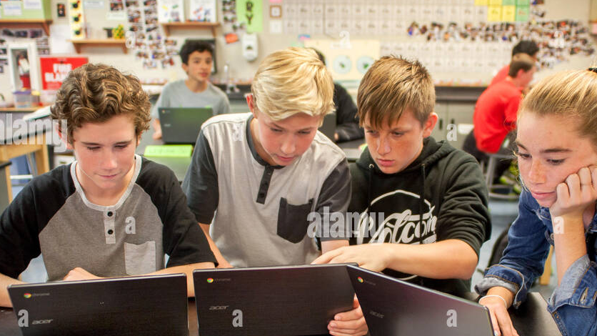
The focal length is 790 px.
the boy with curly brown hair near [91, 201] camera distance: 1.48 m.
